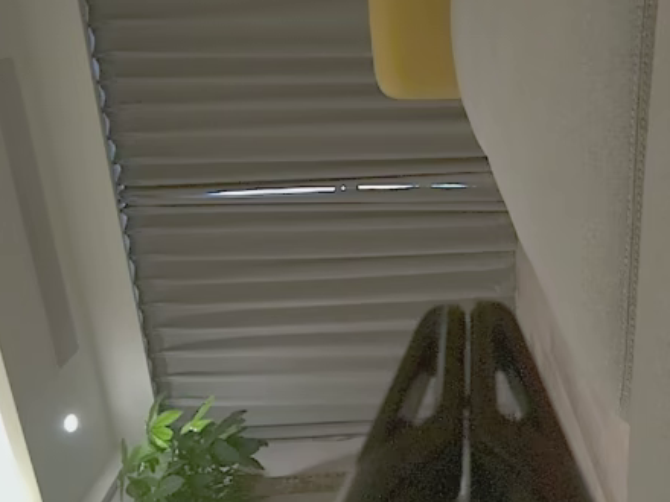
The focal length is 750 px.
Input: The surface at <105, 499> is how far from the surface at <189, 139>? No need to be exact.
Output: 2.0 m
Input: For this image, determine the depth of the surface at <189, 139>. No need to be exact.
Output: 3.9 m
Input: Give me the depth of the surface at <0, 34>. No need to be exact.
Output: 3.5 m
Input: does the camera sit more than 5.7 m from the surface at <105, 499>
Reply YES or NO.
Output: NO
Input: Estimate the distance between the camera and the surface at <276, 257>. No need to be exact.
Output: 4.1 m
